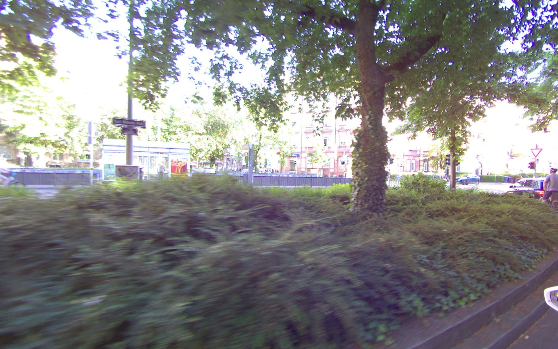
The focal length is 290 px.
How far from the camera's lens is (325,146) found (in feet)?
158

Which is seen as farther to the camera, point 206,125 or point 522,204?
point 206,125

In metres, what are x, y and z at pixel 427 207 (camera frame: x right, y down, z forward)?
(3.56, 0.72, 6.94)

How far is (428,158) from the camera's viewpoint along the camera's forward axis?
55.6m

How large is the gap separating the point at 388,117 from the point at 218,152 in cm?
3393

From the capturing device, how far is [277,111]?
11522 mm

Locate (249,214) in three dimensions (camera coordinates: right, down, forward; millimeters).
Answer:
(-502, 573, 4543)

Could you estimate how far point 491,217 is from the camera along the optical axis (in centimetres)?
530

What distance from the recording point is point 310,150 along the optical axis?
53463mm

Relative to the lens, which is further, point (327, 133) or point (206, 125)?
point (327, 133)

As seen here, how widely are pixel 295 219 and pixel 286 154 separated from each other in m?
50.5

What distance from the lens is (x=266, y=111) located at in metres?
10.8

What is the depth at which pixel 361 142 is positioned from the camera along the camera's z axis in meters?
5.88

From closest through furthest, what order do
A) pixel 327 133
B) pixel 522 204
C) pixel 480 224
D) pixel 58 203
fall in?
pixel 58 203 → pixel 480 224 → pixel 522 204 → pixel 327 133

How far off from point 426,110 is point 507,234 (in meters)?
7.33

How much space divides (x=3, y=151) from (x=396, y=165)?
62566 millimetres

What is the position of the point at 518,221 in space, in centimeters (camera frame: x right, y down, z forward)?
(419, 75, 506)

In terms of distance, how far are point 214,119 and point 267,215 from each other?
115ft

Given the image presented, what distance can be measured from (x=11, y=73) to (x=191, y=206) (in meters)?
6.37

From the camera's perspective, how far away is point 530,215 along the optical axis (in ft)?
19.7

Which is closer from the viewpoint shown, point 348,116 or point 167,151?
point 348,116

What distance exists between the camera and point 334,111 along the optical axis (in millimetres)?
7103

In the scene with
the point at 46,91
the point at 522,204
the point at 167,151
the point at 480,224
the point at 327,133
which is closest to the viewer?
the point at 480,224
